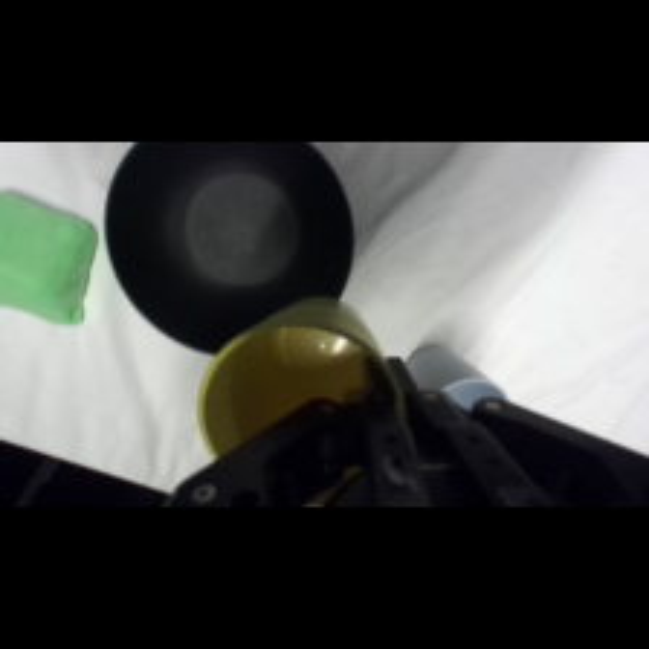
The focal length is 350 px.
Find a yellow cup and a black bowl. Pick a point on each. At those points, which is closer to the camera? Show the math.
Yellow cup: at (323, 360), depth ≈ 20.1 cm
Black bowl: at (207, 241), depth ≈ 30.4 cm
Comparison: 20.1 < 30.4
Answer: yellow cup
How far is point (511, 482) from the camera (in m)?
0.075
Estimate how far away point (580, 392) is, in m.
0.409
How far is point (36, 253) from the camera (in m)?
0.276
